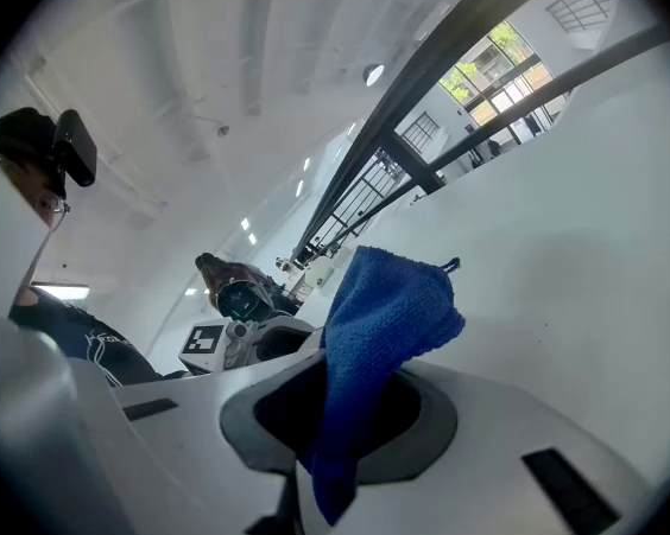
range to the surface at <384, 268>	9.4 cm
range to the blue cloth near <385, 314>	7.9 cm
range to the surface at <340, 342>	8.5 cm
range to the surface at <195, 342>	20.2 cm
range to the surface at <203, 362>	18.0 cm
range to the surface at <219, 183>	302.3 cm
